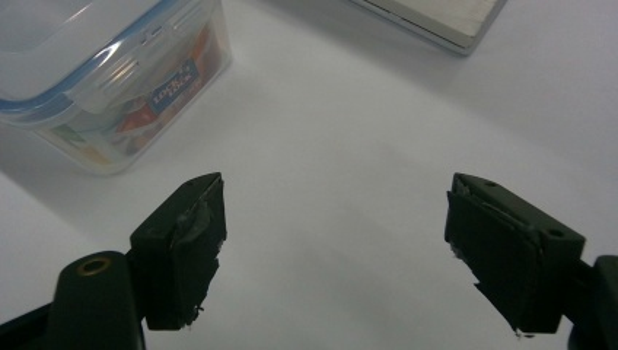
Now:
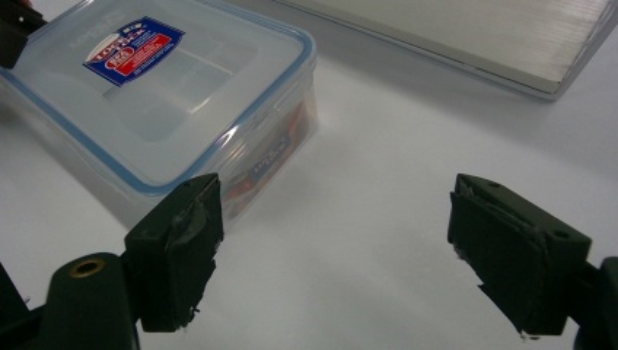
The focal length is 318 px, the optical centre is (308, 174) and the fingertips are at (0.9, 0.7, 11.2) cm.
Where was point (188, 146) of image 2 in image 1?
[61, 58]
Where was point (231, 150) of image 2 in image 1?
[115, 67]
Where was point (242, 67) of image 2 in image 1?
out of view
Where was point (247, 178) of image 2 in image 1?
[145, 108]
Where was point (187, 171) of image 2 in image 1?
[57, 86]
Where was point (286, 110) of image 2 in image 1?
[187, 30]
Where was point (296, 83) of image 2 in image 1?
[198, 0]
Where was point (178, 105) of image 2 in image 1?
[45, 9]
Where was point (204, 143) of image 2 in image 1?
[80, 56]
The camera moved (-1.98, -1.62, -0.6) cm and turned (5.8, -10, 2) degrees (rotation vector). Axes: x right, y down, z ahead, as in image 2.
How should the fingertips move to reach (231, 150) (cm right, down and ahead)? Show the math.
In image 1: (115, 67)
Lens distortion: small
Corrected for the turn = (115, 67) rotated by (-5.8, 10, -2) degrees = (185, 114)
Disparity in x = 185 − 231 = -46 px
Pixels from centre = 185 − 308 = -123 px
Depth = (focal length × move right − pixels from centre × move ahead) ÷ disparity = (318 × (-1.98) − (-123) × (-0.6)) ÷ (-46) = (-629.64 − 73.8) ÷ (-46) = -703.44 ÷ (-46) = 15.3 cm
Right of the camera = (x − centre x) × depth ÷ focal length = (231 − 308) × 15.3 ÷ 318 = -3.7 cm
Down from the camera = (y − centre y) × depth ÷ focal length = (150 − 174) × 15.3 ÷ 318 = -1.2 cm
Offset = (right, down, depth) − fingertips = (-3.7, -1.2, 15.3) − (0.9, 0.7, 11.2) = (-4.6, -1.9, 4.1) cm
Between the fingers? no
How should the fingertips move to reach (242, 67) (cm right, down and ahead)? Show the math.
In image 1: out of view, so can't triangulate
Estimated depth ≈ 17.1 cm
Right of the camera = (x − centre x) × depth ÷ focal length = (242 − 308) × 17.1 ÷ 318 = -3.5 cm
Down from the camera = (y − centre y) × depth ÷ focal length = (67 − 174) × 17.1 ÷ 318 = -5.8 cm
Offset = (right, down, depth) − fingertips = (-3.5, -5.8, 17.1) − (0.9, 0.7, 11.2) = (-4.4, -6.5, 5.9) cm
Between the fingers? no
